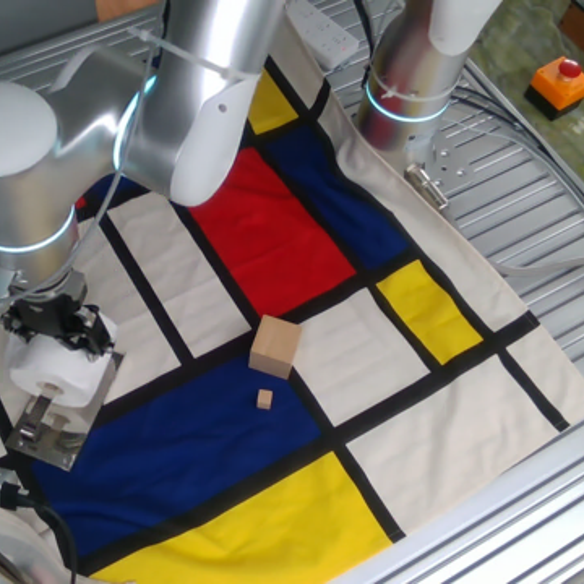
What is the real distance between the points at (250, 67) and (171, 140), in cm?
9.0
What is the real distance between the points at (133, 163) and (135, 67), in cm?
8.6
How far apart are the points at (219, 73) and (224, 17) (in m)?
0.044
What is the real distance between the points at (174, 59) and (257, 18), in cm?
7.6
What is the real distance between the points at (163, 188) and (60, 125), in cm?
10.9
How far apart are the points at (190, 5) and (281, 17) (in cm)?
7.8
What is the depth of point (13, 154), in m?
0.571
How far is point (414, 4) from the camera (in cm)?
92.5
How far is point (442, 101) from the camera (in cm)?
106.1
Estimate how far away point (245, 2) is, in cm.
59.7
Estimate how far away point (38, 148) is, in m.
0.585
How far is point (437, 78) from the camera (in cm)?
100.8
